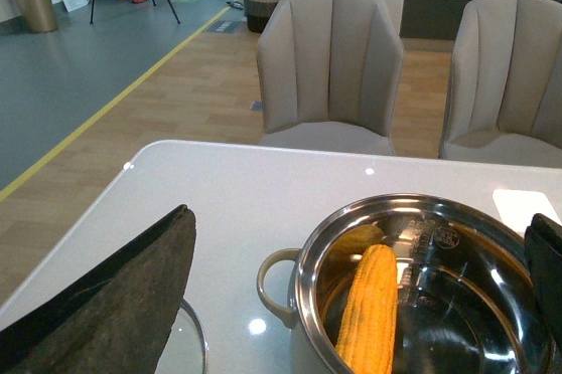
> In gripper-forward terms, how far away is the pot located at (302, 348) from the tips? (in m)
Roughly 0.12 metres ahead of the tips.
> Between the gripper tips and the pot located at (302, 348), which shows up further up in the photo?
The gripper tips are further up in the photo.
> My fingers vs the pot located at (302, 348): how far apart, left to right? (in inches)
1 inch to the left, approximately.
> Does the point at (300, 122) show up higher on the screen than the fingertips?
Yes.
